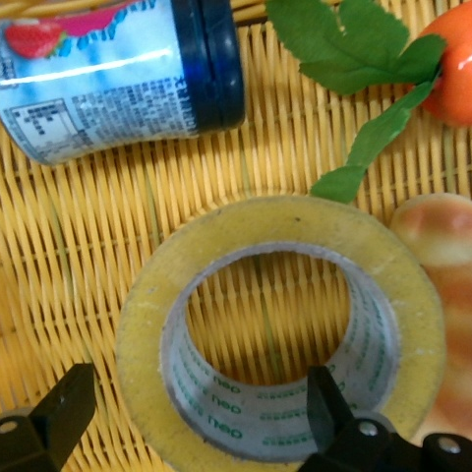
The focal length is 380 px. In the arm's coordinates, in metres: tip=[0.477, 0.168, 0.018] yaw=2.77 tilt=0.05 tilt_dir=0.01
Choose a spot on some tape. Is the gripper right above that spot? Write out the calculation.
Tape: pixel (206, 422)
Where the gripper would land: (204, 376)
Error right in the image ~ 0.003 m
Error up in the image ~ -0.007 m
Image right, in the arm's axes = (cos(yaw), sin(yaw)) = (cos(2.77), sin(2.77)) = (-0.932, 0.363)
Image up, in the arm's axes = (-sin(yaw), cos(yaw)) = (-0.363, -0.932)
Move = error right * image right + error up * image up = 0.003 * (-0.932, 0.363) + (-0.007) * (-0.363, -0.932) = (0.000, 0.008) m
Goal = tip + move = (0.477, 0.168) + (0.000, 0.008) = (0.477, 0.176) m
Distance to move = sqrt(0.000**2 + 0.008**2) = 0.008 m
Lined up (within 0.02 m)? 0.008 < 0.02, so yes
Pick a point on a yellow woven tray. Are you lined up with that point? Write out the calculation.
Yellow woven tray: pixel (29, 251)
Where the gripper would land: (204, 376)
Error right in the image ~ -0.082 m
Error up in the image ~ 0.053 m
Image right, in the arm's axes = (cos(yaw), sin(yaw)) = (cos(2.77), sin(2.77)) = (-0.932, 0.363)
Image up, in the arm's axes = (-sin(yaw), cos(yaw)) = (-0.363, -0.932)
Move = error right * image right + error up * image up = -0.082 * (-0.932, 0.363) + 0.053 * (-0.363, -0.932) = (0.057, -0.079) m
Goal = tip + move = (0.477, 0.168) + (0.057, -0.079) = (0.534, 0.089) m
Distance to move = sqrt(0.057**2 + (-0.079)**2) = 0.097 m
Lined up (within 0.02 m)? 0.097 >= 0.02, so no
